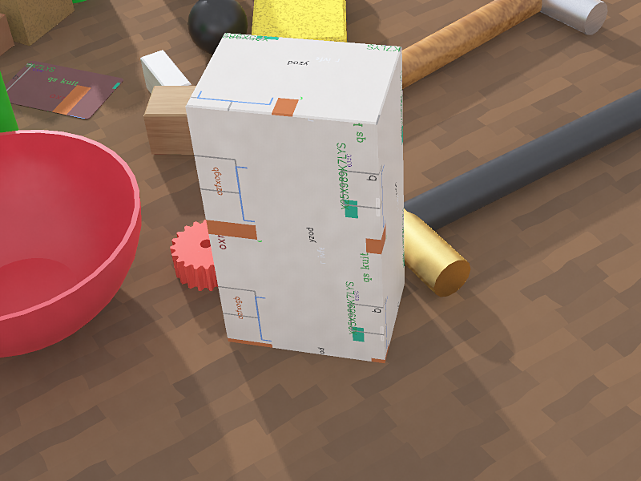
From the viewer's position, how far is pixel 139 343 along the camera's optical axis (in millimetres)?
625

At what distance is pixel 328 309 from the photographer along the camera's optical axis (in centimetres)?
58.1

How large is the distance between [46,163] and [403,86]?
0.262 m

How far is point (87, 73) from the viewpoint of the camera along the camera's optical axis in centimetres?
83.1

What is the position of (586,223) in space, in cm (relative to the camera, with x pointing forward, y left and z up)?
(67.5, -16.7, 1.1)

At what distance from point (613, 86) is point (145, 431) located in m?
0.424

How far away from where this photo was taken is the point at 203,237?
0.660 metres

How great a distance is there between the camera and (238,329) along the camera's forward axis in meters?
0.611

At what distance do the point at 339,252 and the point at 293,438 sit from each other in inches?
4.08

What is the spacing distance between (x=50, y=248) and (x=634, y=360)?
361 millimetres

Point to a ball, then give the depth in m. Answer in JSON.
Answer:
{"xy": [215, 22], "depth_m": 0.806}

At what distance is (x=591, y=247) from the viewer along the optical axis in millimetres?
660

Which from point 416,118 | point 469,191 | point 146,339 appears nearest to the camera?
point 146,339

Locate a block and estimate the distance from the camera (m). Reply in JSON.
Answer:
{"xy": [169, 120], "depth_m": 0.729}

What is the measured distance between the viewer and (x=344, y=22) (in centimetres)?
79.9

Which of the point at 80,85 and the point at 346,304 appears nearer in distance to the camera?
the point at 346,304

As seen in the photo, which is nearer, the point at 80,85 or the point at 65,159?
the point at 65,159

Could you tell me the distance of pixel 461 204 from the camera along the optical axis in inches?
26.27

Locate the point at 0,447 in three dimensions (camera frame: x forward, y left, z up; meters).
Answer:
(0.577, 0.172, -0.111)
